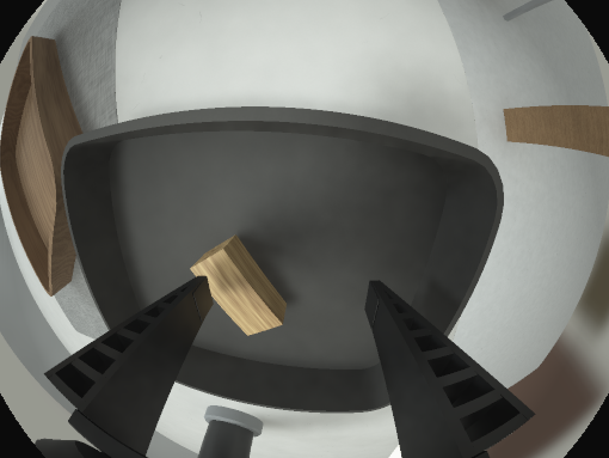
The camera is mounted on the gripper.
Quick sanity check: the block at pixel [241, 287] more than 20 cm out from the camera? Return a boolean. False
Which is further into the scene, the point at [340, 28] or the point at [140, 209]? The point at [140, 209]
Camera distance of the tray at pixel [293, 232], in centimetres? 11.2 cm
